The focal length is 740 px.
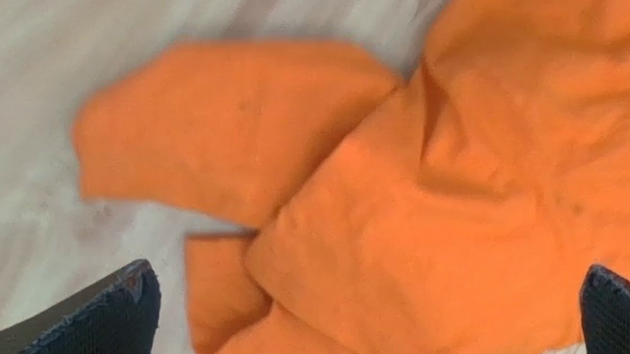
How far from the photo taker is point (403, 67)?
0.369 metres

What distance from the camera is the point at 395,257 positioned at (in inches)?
13.29

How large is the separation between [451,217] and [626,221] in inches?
3.64

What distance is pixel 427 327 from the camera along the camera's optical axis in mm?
348

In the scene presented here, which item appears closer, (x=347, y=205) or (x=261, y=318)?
(x=347, y=205)

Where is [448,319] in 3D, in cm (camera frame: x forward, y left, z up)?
(34.6, -6.4, -6.8)

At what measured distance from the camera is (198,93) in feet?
1.147

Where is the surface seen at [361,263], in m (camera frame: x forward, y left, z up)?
(0.342, -0.022, -0.040)

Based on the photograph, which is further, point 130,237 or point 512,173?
point 130,237

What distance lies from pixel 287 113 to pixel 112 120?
0.272ft

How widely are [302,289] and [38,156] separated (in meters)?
0.142

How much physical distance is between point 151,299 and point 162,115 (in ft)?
0.699

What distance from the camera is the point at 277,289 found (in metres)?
0.356

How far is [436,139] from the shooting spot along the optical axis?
1.098 ft

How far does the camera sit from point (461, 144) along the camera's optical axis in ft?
1.094

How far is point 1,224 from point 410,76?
213mm

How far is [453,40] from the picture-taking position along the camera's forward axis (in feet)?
1.170

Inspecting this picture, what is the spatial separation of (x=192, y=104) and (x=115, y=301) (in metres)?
0.230

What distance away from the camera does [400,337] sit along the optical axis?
1.152 feet

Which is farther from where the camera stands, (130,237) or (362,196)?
(130,237)

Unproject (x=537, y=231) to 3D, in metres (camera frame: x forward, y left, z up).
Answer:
(0.340, -0.106, -0.026)
